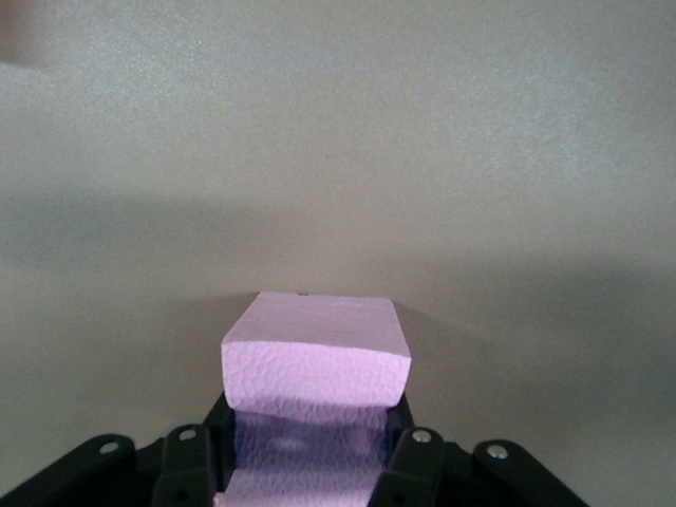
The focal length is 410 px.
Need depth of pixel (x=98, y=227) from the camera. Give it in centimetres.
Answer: 18.1 cm
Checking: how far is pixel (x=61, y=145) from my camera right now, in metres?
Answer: 0.173 m
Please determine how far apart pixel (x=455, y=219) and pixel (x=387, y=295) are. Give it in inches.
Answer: 1.8 in
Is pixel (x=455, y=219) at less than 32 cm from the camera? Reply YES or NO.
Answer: YES
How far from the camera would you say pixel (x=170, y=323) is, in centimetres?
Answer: 18.9 cm
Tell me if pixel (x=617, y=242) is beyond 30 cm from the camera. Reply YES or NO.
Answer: NO
